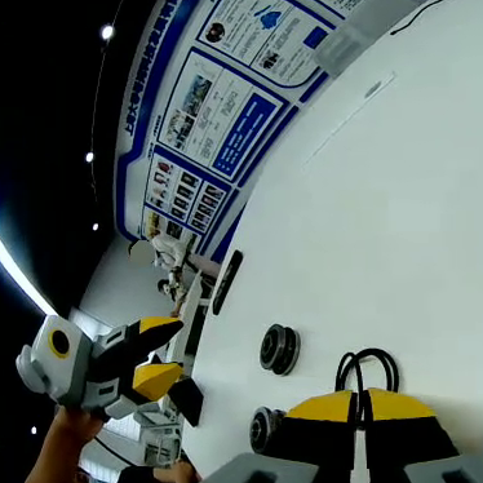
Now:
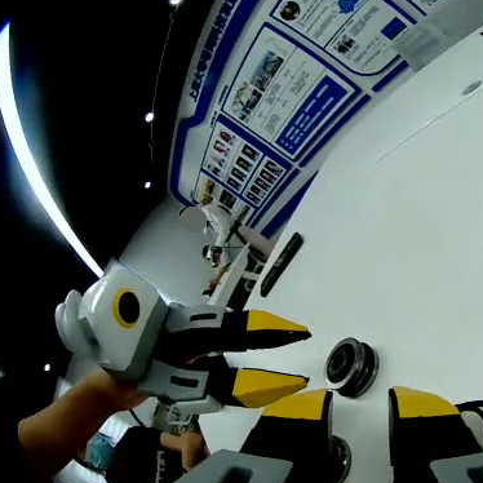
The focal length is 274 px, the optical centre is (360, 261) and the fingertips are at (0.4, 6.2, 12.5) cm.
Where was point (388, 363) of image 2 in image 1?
[306, 339]
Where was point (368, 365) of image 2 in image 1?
[290, 343]
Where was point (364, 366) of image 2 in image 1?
[286, 344]
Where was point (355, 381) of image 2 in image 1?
[281, 358]
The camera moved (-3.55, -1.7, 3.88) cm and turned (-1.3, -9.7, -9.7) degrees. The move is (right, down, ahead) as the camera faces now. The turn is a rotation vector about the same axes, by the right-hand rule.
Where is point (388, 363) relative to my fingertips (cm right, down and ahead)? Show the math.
Match in image 1: (306, 339)
Lens distortion: too large to triangulate
Depth ≈ 17.9 cm
Right of the camera ≈ 1.9 cm
Down from the camera ≈ 7.0 cm
From the fingertips = (right, down, depth) − fingertips = (1.9, 7.0, 17.9) − (0.4, 6.2, 12.5) = (1.5, 0.8, 5.4) cm
Is that point where the fingertips would close? no
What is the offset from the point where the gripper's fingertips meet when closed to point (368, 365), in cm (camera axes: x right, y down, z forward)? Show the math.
Match in image 1: (290, 343)
Lens distortion: too large to triangulate
Depth ≈ 17.8 cm
Right of the camera ≈ 0.6 cm
Down from the camera ≈ 7.1 cm
From the fingertips = (right, down, depth) − fingertips = (0.6, 7.1, 17.8) − (0.4, 6.2, 12.5) = (0.2, 0.9, 5.3) cm
Is that point where the fingertips would close? no
